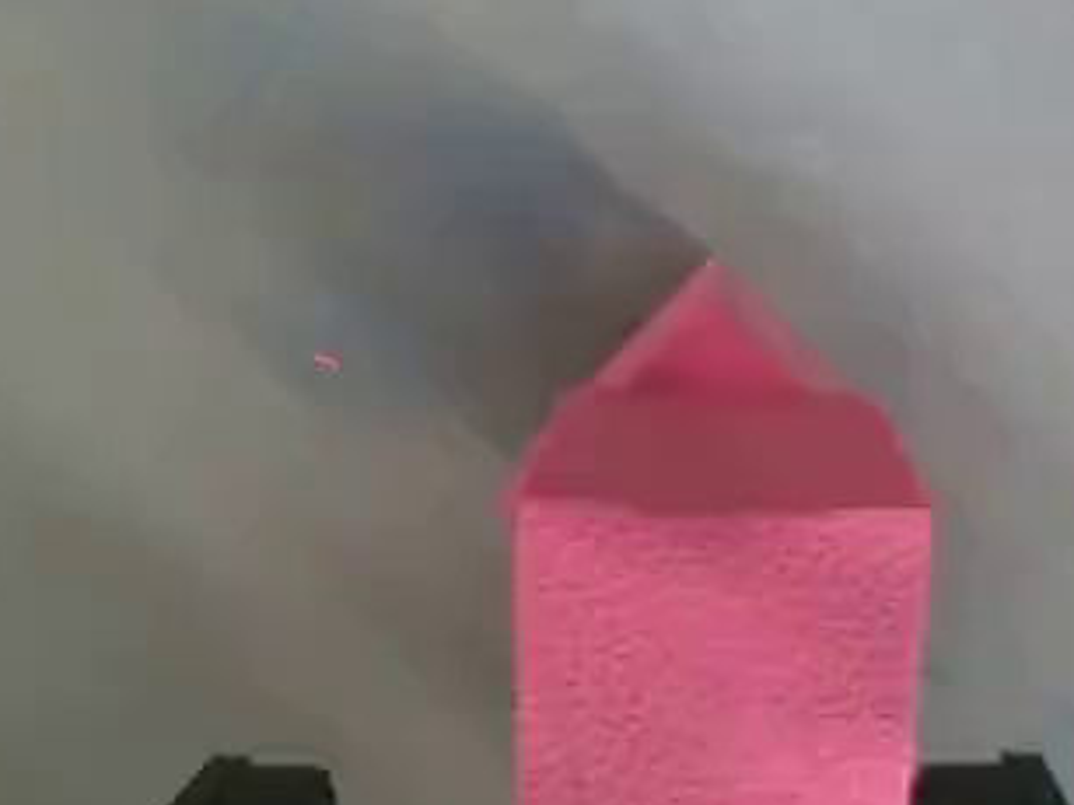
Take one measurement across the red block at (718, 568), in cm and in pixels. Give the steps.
Physical size: about 5.8 cm
Opposite edges: (517, 564), (926, 574)
Size in the image = sqrt((926 - 517)^2 + (574 - 564)^2) = 409 px
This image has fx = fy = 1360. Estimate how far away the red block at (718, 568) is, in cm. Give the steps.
Distance = focal length * physical size / size in the image = 1360 * 5.8 / 409 = 19.3 cm
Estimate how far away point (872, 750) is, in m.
0.199
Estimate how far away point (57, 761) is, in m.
0.331
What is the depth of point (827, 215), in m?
0.304
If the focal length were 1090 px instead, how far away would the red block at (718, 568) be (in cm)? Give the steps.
Distance = focal length * physical size / size in the image = 1090 * 5.8 / 409 = 15.5 cm
